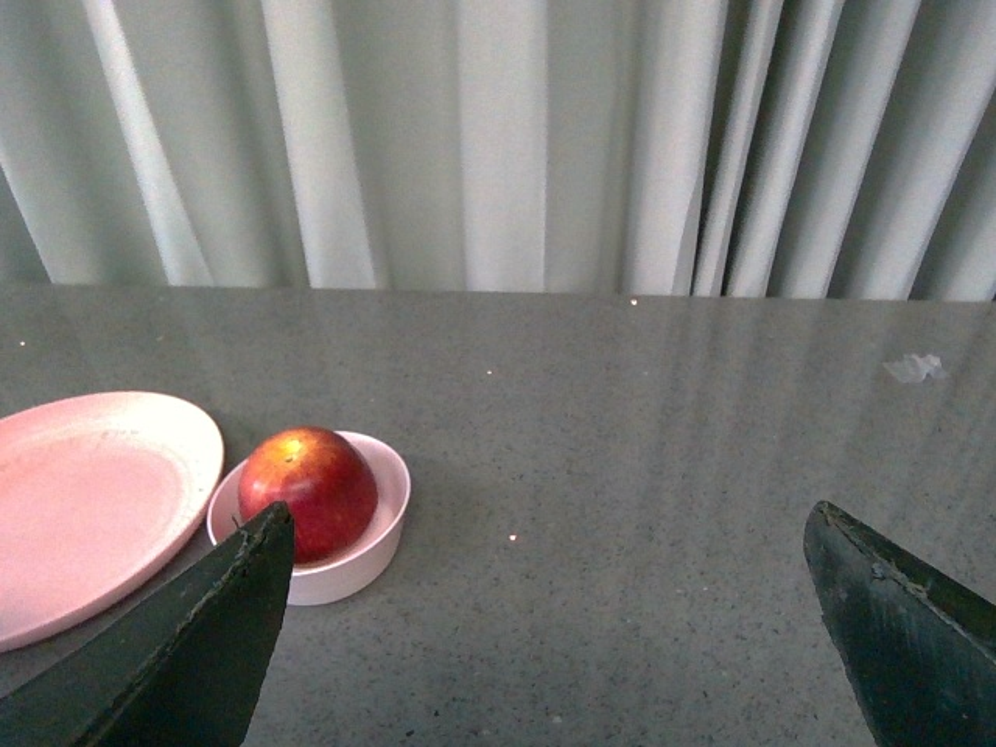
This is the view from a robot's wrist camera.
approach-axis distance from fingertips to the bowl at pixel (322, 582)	0.165 metres
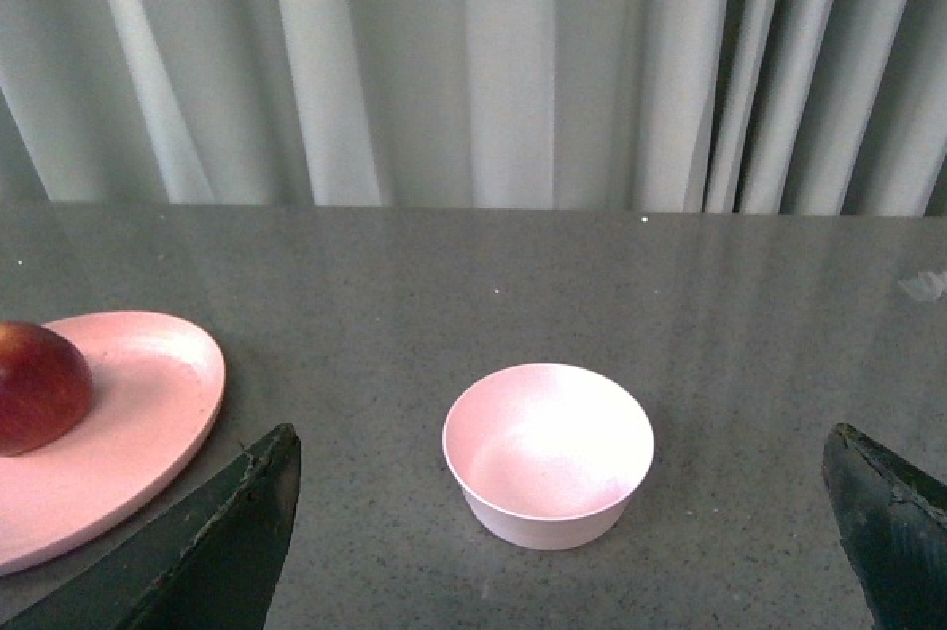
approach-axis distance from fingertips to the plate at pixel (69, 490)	0.199 metres
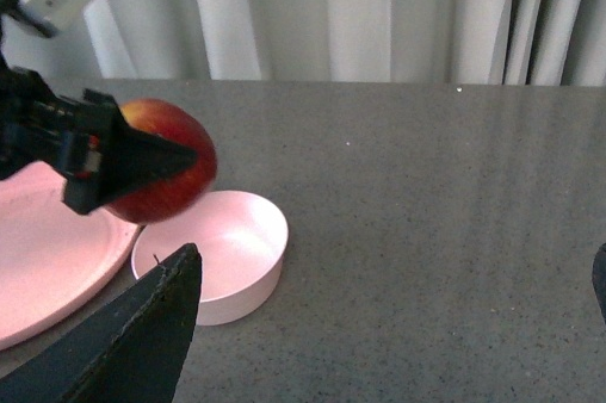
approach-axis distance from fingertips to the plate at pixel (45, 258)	0.239 metres
